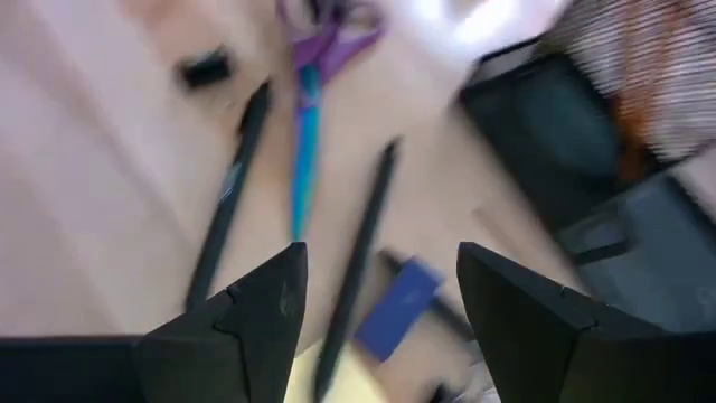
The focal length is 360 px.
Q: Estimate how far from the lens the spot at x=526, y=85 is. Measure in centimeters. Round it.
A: 24 centimeters
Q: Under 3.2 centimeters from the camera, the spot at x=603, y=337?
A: no
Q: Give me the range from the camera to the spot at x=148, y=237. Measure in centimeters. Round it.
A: 19 centimeters
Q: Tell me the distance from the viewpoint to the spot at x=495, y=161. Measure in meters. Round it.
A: 0.23 meters
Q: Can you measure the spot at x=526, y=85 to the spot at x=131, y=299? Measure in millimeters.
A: 260 millimeters
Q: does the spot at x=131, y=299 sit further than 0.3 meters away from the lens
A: no
